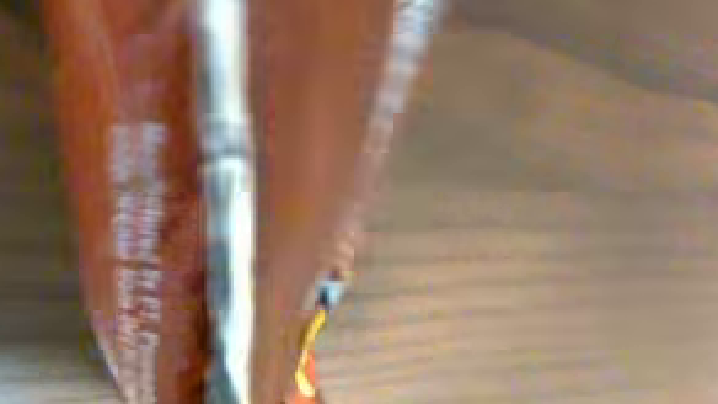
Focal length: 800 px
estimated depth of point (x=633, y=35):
13.3 centimetres
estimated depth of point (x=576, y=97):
13.1 centimetres
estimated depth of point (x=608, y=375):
16.9 centimetres
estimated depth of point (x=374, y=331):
12.6 centimetres
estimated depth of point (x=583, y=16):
12.5 centimetres
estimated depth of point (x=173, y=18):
8.0 centimetres
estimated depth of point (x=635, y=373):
17.5 centimetres
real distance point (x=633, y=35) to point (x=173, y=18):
8.1 centimetres
